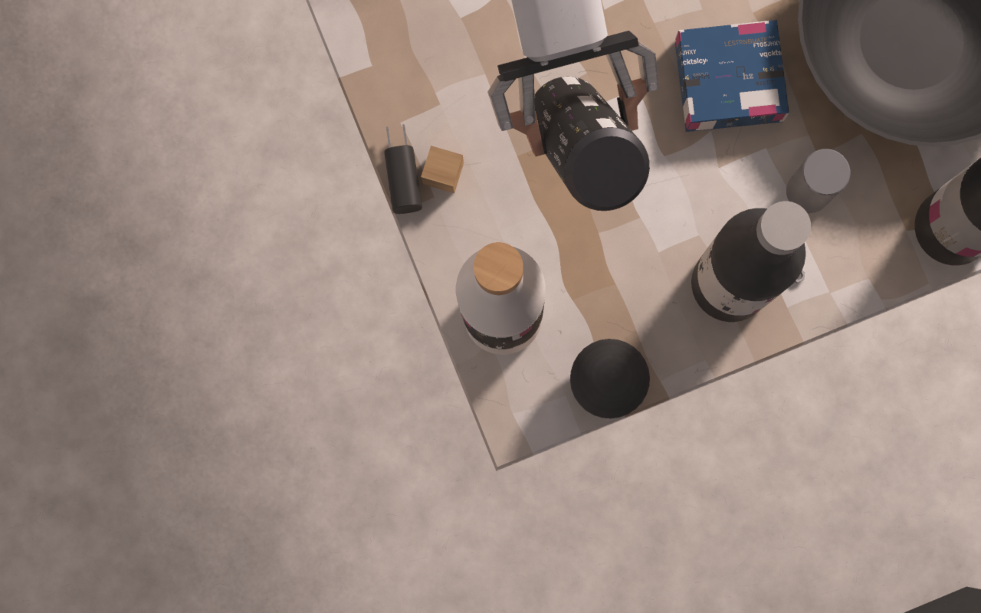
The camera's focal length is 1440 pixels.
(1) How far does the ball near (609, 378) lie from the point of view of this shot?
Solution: 103.0cm
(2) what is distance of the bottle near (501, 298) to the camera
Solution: 89.7cm
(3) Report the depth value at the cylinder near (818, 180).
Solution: 103.8cm
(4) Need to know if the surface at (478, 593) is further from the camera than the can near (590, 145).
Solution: yes
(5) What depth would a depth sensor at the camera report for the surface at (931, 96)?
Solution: 110.7cm
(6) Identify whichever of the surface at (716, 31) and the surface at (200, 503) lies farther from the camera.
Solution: the surface at (200, 503)
